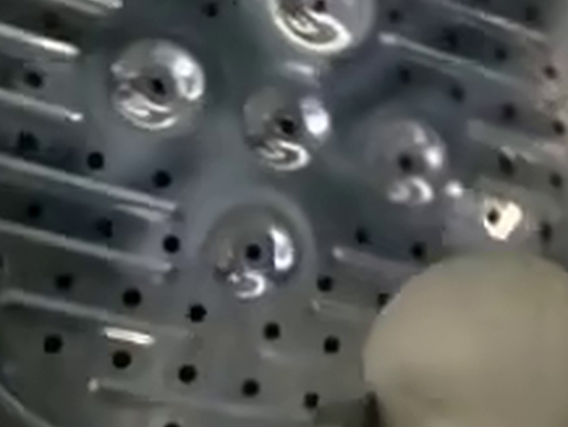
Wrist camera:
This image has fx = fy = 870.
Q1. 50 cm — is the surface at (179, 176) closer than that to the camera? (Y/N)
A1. Y

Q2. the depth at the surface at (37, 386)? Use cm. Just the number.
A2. 33.5

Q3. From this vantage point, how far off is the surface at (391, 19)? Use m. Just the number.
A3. 0.359

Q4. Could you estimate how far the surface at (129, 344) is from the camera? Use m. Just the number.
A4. 0.341

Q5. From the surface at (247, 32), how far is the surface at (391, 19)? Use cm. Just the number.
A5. 5.9

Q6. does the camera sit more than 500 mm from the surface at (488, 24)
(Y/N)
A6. N

